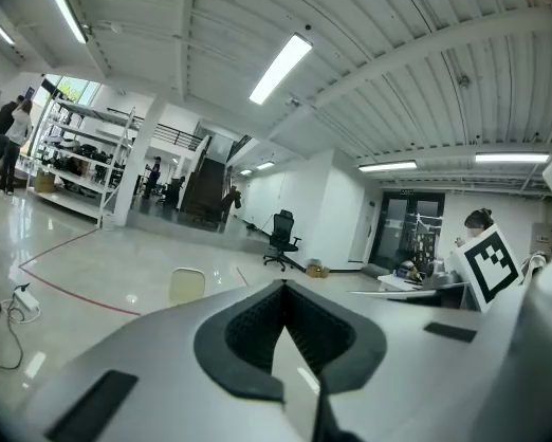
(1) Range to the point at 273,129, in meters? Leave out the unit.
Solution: 3.0
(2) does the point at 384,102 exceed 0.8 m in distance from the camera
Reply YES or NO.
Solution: YES.
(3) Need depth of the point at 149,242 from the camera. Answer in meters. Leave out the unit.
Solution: 2.2
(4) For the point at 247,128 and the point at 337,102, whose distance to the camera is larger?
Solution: point at 247,128
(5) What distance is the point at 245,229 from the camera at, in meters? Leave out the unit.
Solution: 4.9
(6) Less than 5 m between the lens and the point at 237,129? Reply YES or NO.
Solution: YES.
